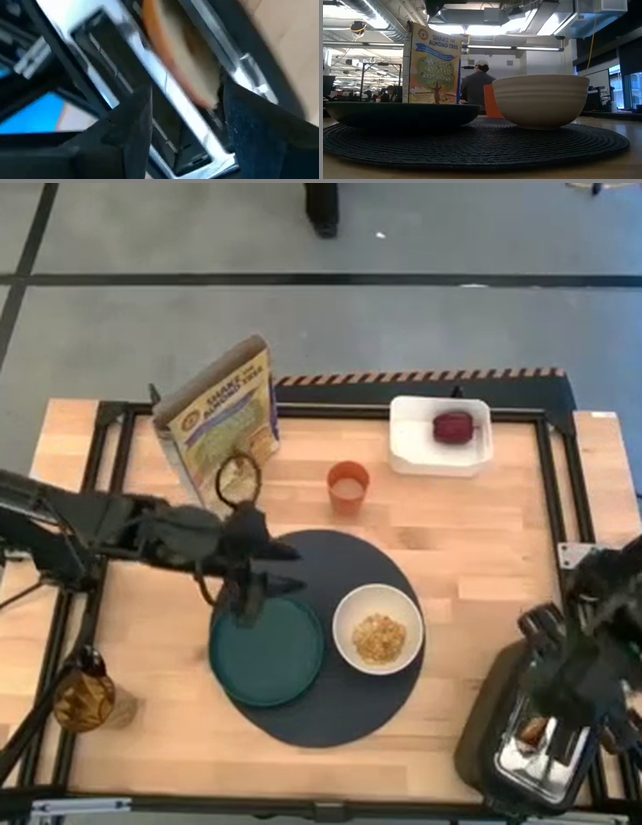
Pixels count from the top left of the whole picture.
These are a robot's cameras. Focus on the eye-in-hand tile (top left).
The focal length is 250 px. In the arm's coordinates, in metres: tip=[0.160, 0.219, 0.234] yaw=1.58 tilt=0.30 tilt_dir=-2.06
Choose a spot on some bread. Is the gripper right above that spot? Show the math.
Bread: at (177, 52)
Where the gripper would land: (200, 64)
Offset right in the image ≈ -0.016 m
Offset up in the image ≈ 0.008 m
Image right, in the arm's axes = (cos(yaw), sin(yaw)) = (cos(1.58), sin(1.58)) = (-0.009, 1.000)
Image up, in the arm's axes = (-sin(yaw), cos(yaw)) = (-1.000, -0.009)
Move = offset right * image right + offset up * image up = -0.016 * (-0.009, 1.000) + 0.008 * (-1.000, -0.009) = (-0.008, -0.016) m
Goal = tip + move = (0.160, 0.219) + (-0.008, -0.016) = (0.152, 0.203) m
Length of the move = sqrt((-0.008)^2 + (-0.016)^2) = 0.018 m
Lined up (within 0.02 m)? 0.018 < 0.02, so yes
